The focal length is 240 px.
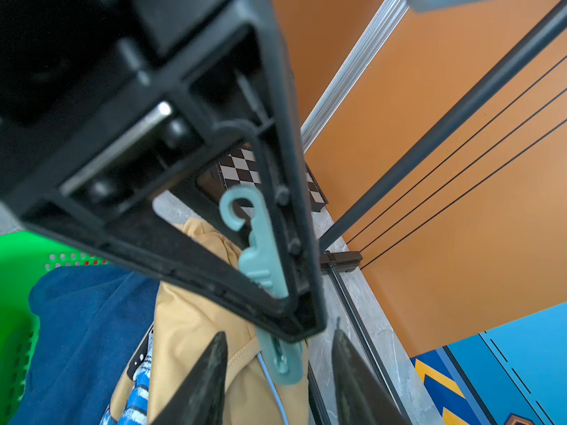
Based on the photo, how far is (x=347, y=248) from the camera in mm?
647

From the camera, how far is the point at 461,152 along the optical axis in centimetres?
47.1

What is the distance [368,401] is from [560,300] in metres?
0.52

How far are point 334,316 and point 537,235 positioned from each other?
359mm

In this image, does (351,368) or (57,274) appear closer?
(351,368)

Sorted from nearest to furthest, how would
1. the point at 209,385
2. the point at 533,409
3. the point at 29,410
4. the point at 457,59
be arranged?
the point at 209,385, the point at 29,410, the point at 533,409, the point at 457,59

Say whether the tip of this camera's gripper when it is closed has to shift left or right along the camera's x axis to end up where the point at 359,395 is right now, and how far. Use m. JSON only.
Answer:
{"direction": "right", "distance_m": 0.022}

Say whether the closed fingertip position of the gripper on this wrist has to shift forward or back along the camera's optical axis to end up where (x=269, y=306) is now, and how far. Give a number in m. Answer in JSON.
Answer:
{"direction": "back", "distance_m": 0.028}

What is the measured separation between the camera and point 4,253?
19.4 cm

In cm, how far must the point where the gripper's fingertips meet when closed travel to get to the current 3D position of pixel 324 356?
36.6

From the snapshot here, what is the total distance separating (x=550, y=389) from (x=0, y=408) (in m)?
0.69

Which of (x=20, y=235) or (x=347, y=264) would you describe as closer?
(x=20, y=235)

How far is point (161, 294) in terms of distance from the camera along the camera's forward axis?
8.40 inches

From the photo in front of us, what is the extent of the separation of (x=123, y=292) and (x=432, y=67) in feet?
2.16

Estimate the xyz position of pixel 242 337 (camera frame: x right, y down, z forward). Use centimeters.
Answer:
(-3.8, 10.8, 22.3)

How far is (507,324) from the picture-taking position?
16.55 inches

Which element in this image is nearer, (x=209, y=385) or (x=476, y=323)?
(x=209, y=385)

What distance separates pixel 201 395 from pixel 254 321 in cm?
2.3

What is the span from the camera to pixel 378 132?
603 mm

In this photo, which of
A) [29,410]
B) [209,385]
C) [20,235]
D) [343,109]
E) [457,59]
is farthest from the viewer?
[343,109]

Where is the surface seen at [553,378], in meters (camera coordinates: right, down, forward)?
(0.420, 0.240, 0.381)

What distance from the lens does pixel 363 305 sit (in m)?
0.54

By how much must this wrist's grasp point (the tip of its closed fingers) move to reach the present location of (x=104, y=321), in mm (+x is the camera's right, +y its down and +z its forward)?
(-143, 32, 93)

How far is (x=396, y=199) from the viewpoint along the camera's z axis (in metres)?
0.57

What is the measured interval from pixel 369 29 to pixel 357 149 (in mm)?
269

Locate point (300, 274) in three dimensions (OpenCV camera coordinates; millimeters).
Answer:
(4, 15, 63)

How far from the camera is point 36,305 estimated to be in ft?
0.68
